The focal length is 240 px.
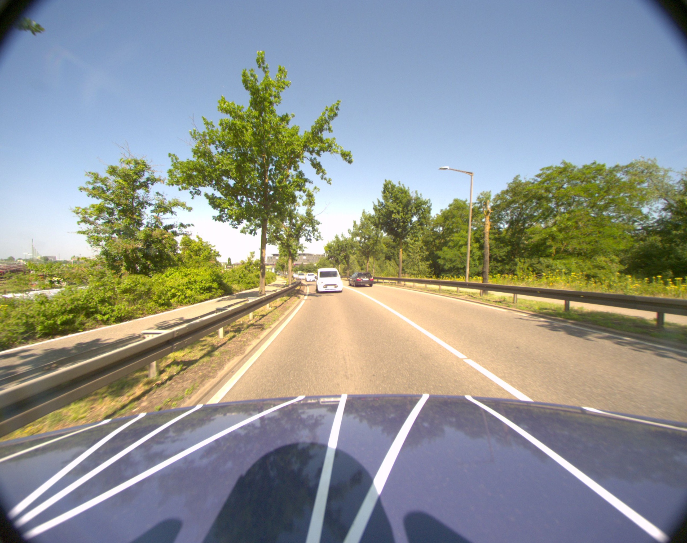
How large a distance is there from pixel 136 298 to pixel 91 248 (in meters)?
3.53

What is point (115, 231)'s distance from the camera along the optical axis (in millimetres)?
10861

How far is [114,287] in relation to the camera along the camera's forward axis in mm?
7406

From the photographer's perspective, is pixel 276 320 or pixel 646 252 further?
pixel 646 252

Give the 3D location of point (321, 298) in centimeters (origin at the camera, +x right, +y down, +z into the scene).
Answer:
(-141, 148, 1466)

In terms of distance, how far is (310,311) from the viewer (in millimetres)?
10126

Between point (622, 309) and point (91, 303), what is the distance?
1286cm

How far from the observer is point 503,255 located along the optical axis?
2603 centimetres

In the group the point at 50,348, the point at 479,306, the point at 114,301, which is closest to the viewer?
the point at 50,348

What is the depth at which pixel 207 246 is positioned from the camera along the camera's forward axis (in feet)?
56.6

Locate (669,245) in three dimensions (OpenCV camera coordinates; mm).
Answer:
(23390, -2021, 17353)

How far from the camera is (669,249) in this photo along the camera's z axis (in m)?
17.2

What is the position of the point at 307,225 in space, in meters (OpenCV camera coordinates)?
(-3.58, -4.69, 23.35)

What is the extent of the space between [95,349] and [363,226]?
32.4 metres

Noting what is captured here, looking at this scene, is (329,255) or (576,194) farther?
(329,255)

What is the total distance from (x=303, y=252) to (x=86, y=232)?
1345 cm

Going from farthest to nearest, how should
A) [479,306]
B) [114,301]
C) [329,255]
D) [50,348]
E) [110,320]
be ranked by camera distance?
[329,255]
[479,306]
[114,301]
[110,320]
[50,348]

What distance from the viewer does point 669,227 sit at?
17.3m

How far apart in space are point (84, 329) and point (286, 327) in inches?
192

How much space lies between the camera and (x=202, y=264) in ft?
46.6

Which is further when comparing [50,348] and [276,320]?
[276,320]

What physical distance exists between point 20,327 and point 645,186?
3707 centimetres

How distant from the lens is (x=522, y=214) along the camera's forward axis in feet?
84.2
